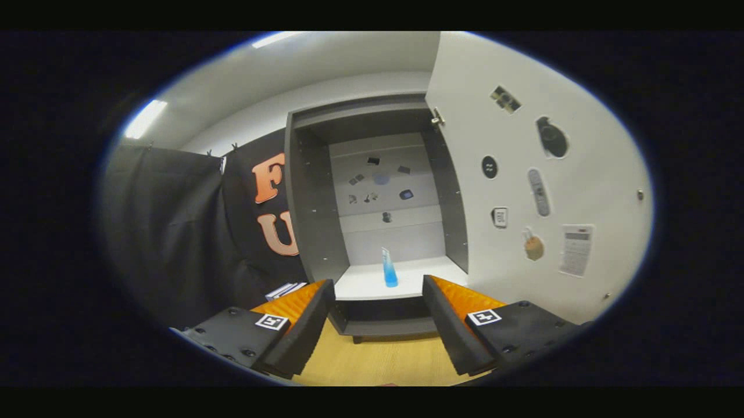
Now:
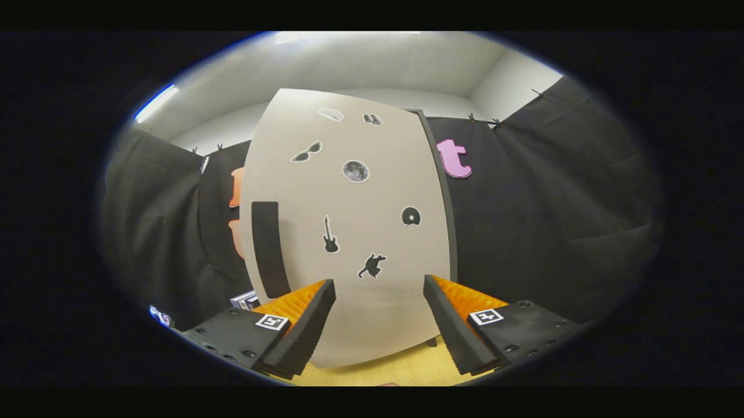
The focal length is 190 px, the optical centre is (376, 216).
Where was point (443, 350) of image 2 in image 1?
hidden
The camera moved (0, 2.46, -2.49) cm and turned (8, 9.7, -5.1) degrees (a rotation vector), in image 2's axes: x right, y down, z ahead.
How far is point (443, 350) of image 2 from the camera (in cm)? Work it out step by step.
In image 1: hidden, so can't triangulate
Estimated depth ≈ 41.9 cm
